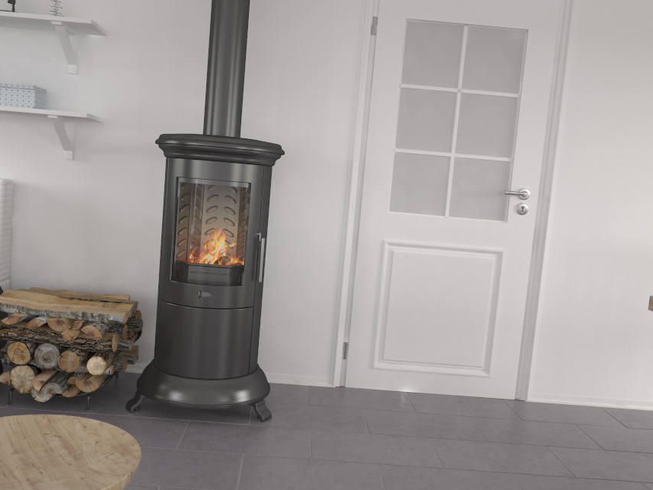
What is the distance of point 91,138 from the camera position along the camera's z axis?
10.7 ft

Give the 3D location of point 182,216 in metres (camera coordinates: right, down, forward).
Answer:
(-0.59, -0.12, 2.76)

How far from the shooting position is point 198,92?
10.7ft

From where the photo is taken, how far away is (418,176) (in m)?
3.38

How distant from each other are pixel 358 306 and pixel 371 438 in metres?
0.80

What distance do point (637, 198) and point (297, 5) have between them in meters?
1.94

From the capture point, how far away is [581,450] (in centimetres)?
286

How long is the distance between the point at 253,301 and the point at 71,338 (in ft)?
2.45

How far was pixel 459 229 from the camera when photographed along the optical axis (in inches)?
134

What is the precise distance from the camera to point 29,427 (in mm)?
1417

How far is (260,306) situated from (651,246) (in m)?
2.00

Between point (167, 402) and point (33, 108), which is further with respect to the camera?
point (33, 108)

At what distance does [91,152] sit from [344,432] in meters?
1.80

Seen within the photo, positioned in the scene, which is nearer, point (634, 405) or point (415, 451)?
point (415, 451)

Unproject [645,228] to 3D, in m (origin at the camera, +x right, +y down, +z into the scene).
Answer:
(1.61, -0.08, 3.44)

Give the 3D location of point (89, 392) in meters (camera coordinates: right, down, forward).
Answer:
(-1.00, 0.62, 2.82)

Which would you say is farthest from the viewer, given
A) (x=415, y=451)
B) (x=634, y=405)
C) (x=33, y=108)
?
(x=634, y=405)

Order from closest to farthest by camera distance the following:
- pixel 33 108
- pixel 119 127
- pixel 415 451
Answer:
pixel 415 451 < pixel 33 108 < pixel 119 127

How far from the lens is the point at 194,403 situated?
275cm

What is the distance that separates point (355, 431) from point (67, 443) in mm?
1665

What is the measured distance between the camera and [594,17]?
3321mm

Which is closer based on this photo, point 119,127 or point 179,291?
point 179,291

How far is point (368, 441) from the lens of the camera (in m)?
2.75
